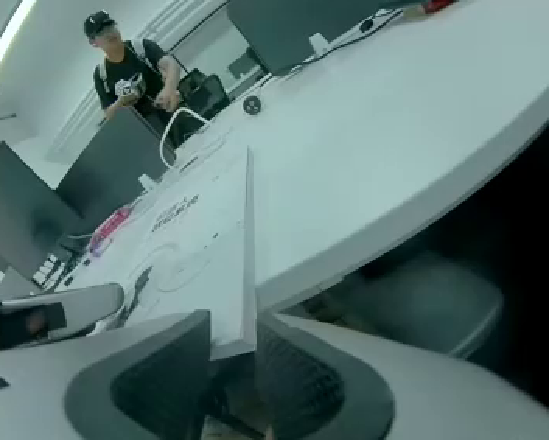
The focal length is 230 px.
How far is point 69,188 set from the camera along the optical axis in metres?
0.635

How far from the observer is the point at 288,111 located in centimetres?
35.5

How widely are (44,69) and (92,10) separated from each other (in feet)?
3.973

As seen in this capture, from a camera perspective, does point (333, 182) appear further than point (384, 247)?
Yes

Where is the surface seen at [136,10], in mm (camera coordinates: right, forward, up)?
(-1695, 2007, 2725)

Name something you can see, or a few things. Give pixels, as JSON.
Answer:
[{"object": "book", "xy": [199, 218]}]

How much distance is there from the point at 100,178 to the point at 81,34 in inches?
133.68

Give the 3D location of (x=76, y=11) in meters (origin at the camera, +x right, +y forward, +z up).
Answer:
(-2.559, 1.746, 2.811)

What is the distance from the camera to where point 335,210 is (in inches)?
5.55

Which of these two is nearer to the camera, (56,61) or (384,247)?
(384,247)

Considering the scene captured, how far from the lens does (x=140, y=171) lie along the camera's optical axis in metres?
0.654

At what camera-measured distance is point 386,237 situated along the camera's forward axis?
122mm

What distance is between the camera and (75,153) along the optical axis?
3039 mm

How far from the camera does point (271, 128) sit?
0.346 m

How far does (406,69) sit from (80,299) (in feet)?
1.219

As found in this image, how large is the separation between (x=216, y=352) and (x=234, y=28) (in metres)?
3.982

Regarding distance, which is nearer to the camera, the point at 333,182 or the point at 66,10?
the point at 333,182

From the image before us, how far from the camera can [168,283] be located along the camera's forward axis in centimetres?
17.0
